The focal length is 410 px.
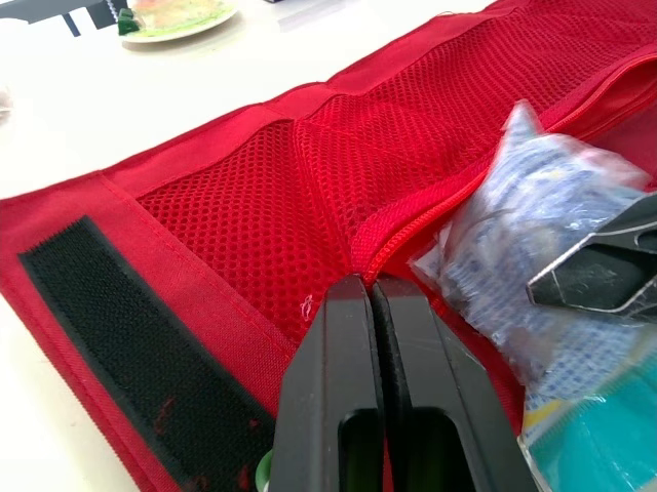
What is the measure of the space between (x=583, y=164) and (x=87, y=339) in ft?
0.48

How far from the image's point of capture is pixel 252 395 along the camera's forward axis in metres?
0.10

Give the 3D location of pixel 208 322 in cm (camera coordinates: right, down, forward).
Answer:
(-3.4, 2.1, 11.4)

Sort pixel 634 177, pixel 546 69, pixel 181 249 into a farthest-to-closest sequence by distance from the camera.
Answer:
pixel 546 69, pixel 181 249, pixel 634 177

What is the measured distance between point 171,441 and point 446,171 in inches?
4.76

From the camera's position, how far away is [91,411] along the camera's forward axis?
104 millimetres

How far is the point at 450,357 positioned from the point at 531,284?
0.04 meters

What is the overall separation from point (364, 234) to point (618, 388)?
68mm

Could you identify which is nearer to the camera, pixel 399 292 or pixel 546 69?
pixel 399 292

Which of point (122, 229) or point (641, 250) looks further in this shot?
point (122, 229)

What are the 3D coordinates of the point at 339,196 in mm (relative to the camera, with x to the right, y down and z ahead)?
(3, -17, 135)

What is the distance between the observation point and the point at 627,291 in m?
0.08

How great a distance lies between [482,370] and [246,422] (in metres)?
0.06

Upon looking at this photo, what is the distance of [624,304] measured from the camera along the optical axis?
0.08 metres

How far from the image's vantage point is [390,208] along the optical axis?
0.380ft

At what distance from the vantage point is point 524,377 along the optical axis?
0.10 m

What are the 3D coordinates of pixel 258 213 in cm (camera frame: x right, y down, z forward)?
(-2.6, -1.2, 14.5)

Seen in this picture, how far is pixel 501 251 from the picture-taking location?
0.338 ft

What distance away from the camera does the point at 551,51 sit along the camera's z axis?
8.33 inches

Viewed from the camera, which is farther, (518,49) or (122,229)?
(518,49)

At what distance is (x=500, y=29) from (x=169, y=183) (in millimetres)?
212

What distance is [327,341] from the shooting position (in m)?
0.07

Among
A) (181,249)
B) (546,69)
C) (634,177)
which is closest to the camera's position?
(634,177)
